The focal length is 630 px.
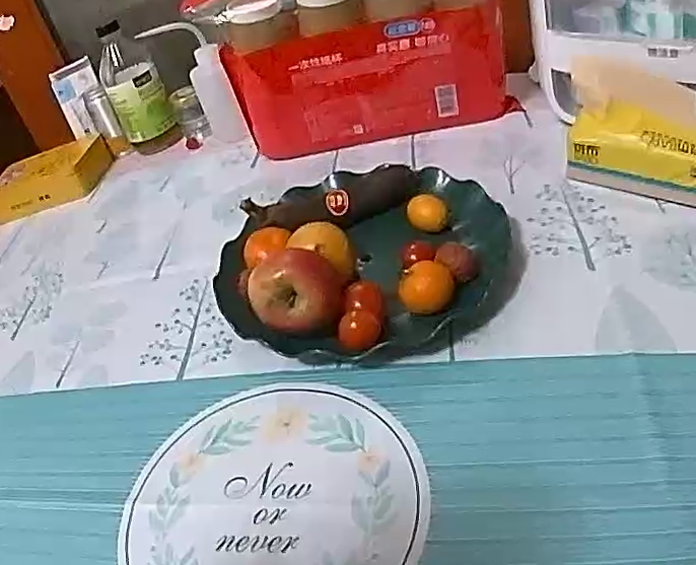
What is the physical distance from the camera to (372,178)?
21.58 inches

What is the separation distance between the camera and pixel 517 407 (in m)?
0.377

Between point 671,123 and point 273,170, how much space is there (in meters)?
0.414

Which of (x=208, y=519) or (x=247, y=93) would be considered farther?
(x=247, y=93)

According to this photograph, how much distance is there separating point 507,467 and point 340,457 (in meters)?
0.105

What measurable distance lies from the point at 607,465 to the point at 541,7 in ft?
1.466

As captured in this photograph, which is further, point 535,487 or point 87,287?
point 87,287

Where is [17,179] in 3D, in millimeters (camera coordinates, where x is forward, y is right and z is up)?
(793, -460, 171)

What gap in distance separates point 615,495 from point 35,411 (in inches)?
17.89

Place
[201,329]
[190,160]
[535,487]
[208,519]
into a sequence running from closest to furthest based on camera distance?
1. [535,487]
2. [208,519]
3. [201,329]
4. [190,160]

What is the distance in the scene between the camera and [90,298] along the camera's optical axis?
0.583 metres

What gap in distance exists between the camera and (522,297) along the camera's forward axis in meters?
0.451

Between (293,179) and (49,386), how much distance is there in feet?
1.071

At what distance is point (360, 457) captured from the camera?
37.3 centimetres

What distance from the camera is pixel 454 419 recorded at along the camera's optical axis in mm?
380

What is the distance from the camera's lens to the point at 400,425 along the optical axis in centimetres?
38.6

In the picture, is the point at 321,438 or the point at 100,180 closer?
the point at 321,438

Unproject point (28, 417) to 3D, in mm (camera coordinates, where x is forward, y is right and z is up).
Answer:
(474, -275, -104)

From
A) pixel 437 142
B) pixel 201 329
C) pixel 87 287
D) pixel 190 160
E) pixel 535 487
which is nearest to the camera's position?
pixel 535 487

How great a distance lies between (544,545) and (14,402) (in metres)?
0.454

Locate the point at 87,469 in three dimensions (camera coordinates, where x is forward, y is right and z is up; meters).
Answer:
(0.415, -0.193, -0.131)

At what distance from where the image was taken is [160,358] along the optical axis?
0.487 meters

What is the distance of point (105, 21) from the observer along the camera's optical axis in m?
0.804
